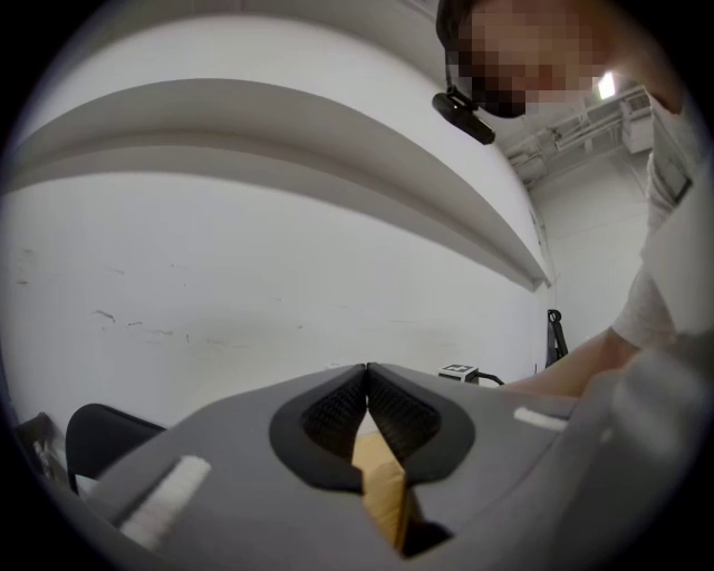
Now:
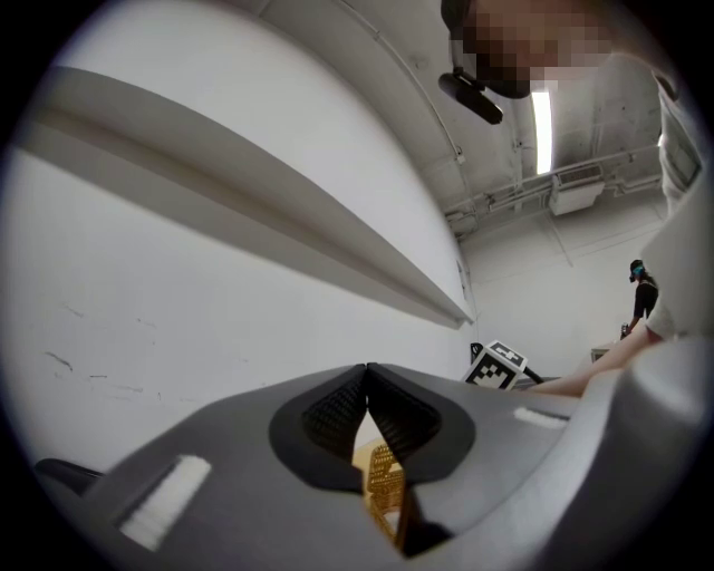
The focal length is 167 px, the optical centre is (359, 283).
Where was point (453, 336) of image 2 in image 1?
[530, 299]
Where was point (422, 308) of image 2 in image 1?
[494, 260]
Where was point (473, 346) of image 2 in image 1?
[550, 313]
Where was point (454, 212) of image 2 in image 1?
[518, 154]
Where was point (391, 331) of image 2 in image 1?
[458, 281]
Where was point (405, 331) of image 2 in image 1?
[475, 284]
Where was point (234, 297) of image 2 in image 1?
[267, 234]
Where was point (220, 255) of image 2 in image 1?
[250, 197]
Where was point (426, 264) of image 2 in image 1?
[495, 200]
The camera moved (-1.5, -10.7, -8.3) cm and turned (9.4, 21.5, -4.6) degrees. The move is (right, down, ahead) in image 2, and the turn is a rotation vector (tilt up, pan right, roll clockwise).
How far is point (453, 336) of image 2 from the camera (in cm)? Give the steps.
In image 1: (530, 299)
Lens distortion: too large to triangulate
Depth ≈ 174.1 cm
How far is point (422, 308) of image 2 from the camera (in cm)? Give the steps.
In image 1: (494, 260)
Lens distortion: too large to triangulate
Depth ≈ 115.1 cm
